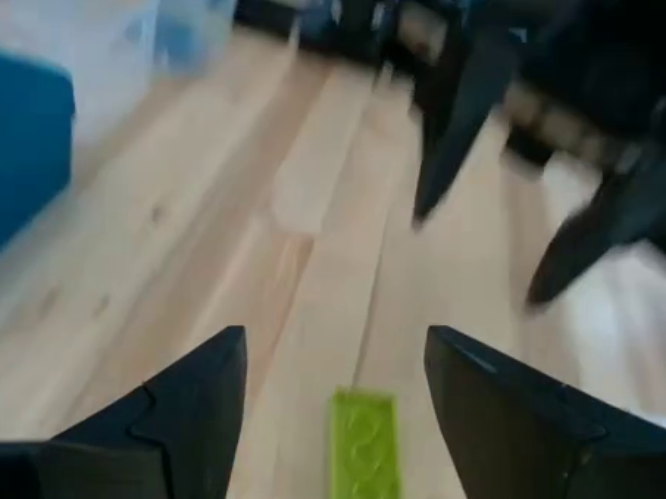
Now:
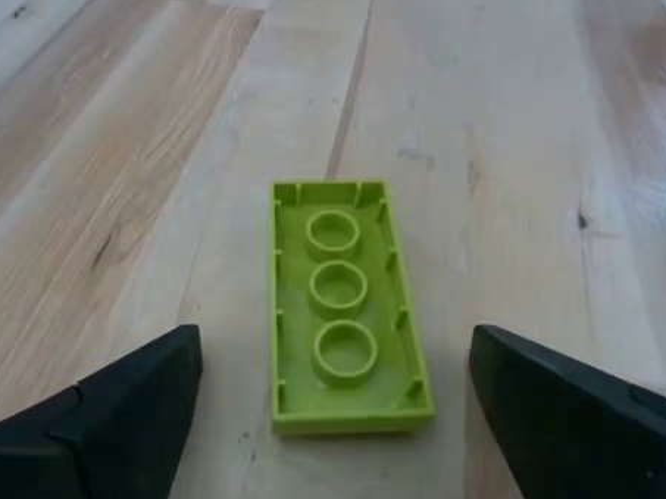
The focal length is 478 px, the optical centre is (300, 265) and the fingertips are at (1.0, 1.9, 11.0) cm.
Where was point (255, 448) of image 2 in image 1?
out of view
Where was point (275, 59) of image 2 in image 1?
[323, 280]
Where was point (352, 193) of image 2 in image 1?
[375, 401]
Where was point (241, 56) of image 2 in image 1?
[302, 277]
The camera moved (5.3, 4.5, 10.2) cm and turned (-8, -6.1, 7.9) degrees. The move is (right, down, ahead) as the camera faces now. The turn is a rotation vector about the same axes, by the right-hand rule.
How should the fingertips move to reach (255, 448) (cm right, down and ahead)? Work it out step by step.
In image 1: out of view, so can't triangulate
Estimated depth ≈ 10.0 cm
Right of the camera = (x - centre x) * depth / focal length = (255 - 300) * 10.0 / 478 = -0.9 cm
Down from the camera = (y - centre y) * depth / focal length = (448 - 265) * 10.0 / 478 = 3.8 cm
Offset = (right, down, depth) - fingertips = (-0.9, 3.8, 10.0) - (1.0, 1.9, 11.0) = (-1.9, 1.9, -1.0) cm
If I closed now, would that point be between the fingertips? maybe
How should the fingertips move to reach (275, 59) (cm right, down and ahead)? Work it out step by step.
In image 1: (323, 280)
Lens distortion: small
With the camera's turn undone = (323, 280) rotated by (8, 6.1, -7.9) degrees = (372, 206)
Shift in y = 206 - 59 = 147 px
Pixels from centre = 206 - 265 = -59 px
Depth = (focal length * move down - pixels from centre * move ahead) / shift = (478 * 4.5 - (-59) * 10.2) / 147 = (2151 - (-601.8)) / 147 = 2752.8 / 147 = 18.7 cm
Right of the camera = (x - centre x) * depth / focal length = (275 - 300) * 18.7 / 478 = -1.0 cm
Down from the camera = (y - centre y) * depth / focal length = (59 - 265) * 18.7 / 478 = -8.1 cm
Offset = (right, down, depth) - fingertips = (-1.0, -8.1, 18.7) - (1.0, 1.9, 11.0) = (-2.0, -10.0, 7.7) cm
If I closed now, would that point be between the fingertips? no
